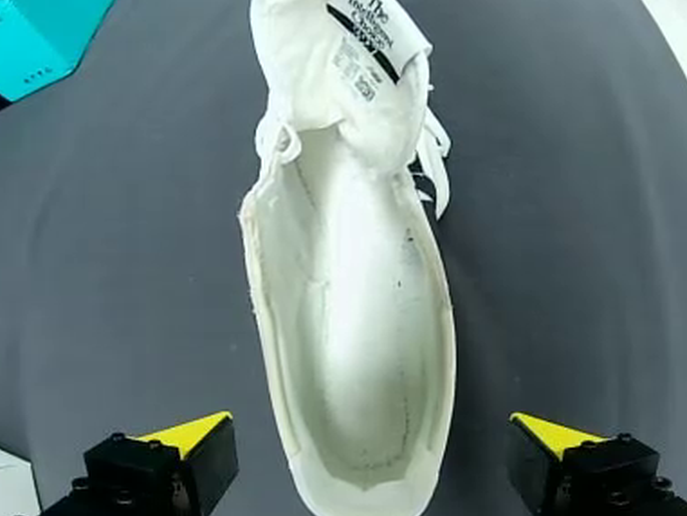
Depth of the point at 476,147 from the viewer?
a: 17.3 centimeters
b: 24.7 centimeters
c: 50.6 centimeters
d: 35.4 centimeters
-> b: 24.7 centimeters
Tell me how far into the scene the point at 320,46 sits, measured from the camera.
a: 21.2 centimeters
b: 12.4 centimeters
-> b: 12.4 centimeters
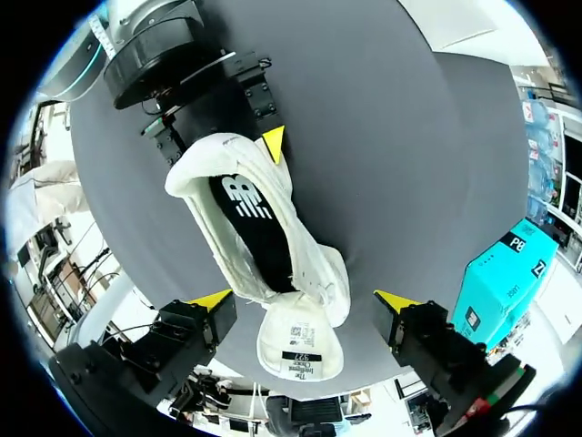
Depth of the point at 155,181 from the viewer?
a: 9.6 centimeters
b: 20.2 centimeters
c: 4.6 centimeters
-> b: 20.2 centimeters
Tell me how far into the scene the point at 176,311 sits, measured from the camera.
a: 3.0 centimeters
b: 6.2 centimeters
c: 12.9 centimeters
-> b: 6.2 centimeters
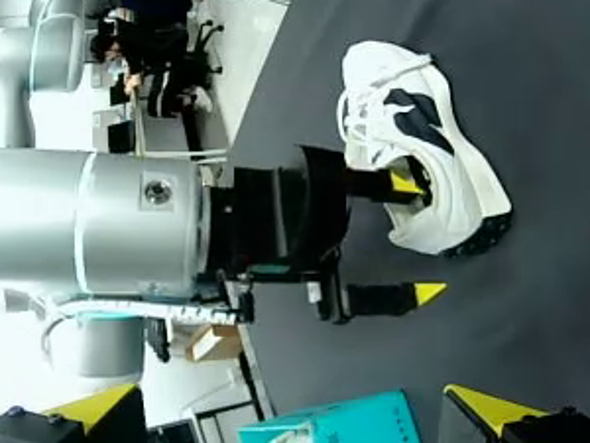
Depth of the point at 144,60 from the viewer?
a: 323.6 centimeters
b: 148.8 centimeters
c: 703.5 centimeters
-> a: 323.6 centimeters
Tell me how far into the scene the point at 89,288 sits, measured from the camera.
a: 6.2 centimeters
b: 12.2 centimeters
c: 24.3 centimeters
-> c: 24.3 centimeters
